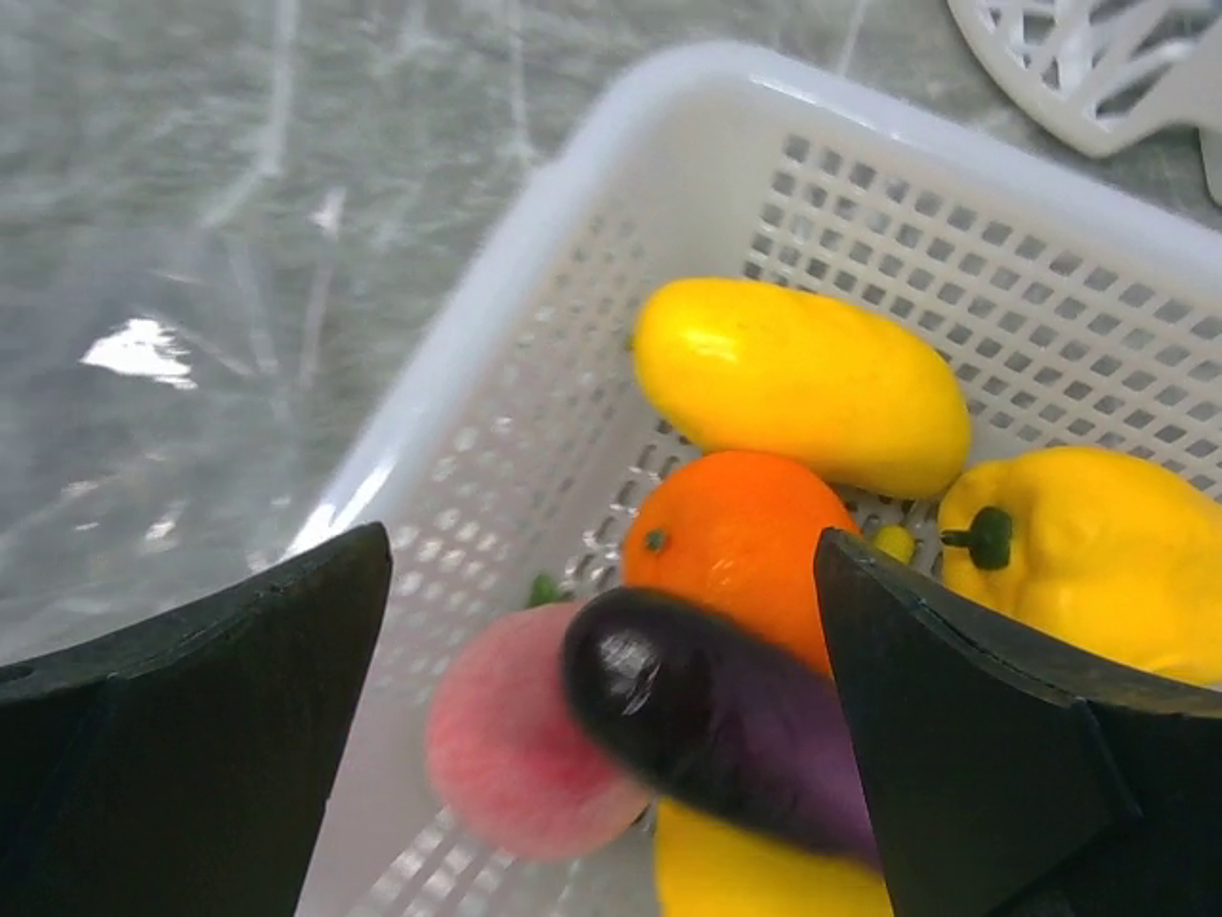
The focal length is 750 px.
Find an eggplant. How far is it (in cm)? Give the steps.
Location: (718, 721)
Edge pixels: (693, 807), (773, 646)
Apparent size = sqrt((773 - 693)^2 + (807 - 646)^2) = 180 px
Real size ≈ 4.0 cm
Distance from the camera = focal length * real size / apparent size = 750 * 4.0 / 180 = 16.7 cm
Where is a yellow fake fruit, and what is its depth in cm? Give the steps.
Location: (766, 367)
Edge pixels: (634, 339), (969, 426)
Apparent size = sqrt((969 - 634)^2 + (426 - 339)^2) = 346 px
Real size ≈ 11.3 cm
Distance from the camera = focal length * real size / apparent size = 750 * 11.3 / 346 = 24.5 cm
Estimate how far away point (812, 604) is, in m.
0.20
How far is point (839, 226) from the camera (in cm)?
23.7
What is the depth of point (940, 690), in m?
0.09
